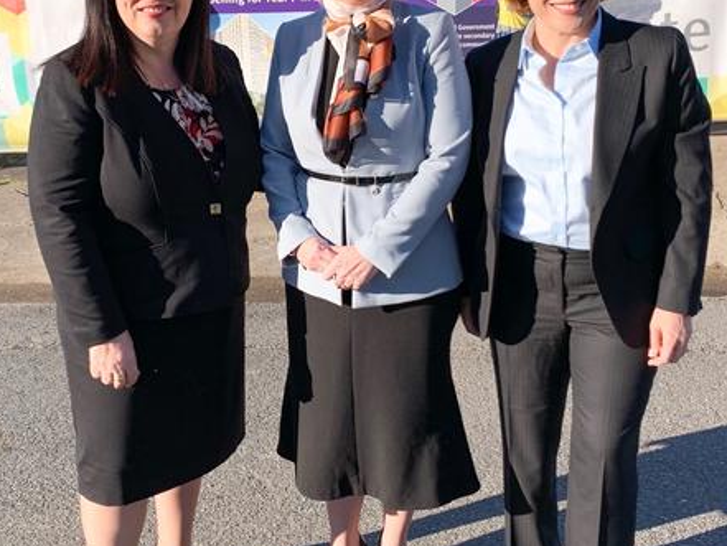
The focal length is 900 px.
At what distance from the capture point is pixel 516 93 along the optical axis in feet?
7.68

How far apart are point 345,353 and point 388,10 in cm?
93

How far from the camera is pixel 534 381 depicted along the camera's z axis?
8.34ft

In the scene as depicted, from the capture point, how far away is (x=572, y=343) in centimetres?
247

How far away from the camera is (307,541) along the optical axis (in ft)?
10.2

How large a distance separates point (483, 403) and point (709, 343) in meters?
1.28

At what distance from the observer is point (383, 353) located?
246 cm

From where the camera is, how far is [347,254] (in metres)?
2.35

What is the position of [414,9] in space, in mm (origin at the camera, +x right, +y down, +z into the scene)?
(138, -712, 2423)

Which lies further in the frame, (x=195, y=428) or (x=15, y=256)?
(x=15, y=256)

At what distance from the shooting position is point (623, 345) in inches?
92.7

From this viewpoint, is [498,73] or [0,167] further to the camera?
[0,167]

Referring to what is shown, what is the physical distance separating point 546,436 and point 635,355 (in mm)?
403

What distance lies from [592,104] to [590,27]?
212mm

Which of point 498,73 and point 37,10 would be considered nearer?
point 498,73

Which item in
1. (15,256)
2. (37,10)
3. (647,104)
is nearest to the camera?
(647,104)

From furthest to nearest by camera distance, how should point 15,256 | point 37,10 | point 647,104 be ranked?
1. point 37,10
2. point 15,256
3. point 647,104

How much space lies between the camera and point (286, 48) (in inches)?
97.6

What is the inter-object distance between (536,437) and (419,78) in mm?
1075

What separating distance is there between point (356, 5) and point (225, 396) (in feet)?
3.73

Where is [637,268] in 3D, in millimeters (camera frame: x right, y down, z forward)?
(698, -13, 2317)

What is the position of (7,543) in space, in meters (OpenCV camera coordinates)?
(-1.22, 0.93, 3.07)

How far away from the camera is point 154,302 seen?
7.59ft
